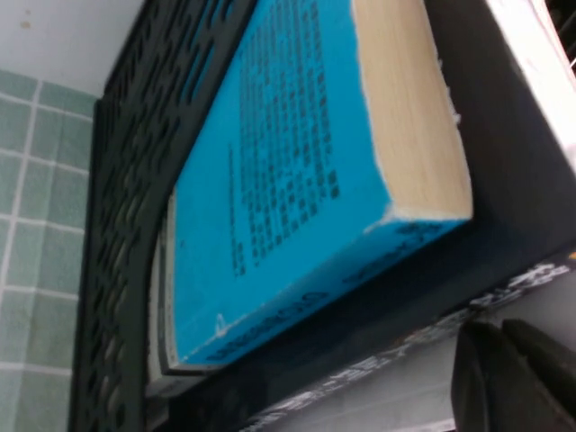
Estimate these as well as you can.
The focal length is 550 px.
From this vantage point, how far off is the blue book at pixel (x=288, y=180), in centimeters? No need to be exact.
14 cm.

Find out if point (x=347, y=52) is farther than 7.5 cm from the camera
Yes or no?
Yes.

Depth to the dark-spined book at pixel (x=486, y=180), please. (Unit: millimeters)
112 mm.

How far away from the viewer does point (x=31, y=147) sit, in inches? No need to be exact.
14 in.

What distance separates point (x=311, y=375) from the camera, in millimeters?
153 mm.

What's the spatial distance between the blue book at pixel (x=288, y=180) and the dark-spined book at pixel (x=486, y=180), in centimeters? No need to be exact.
5 cm.

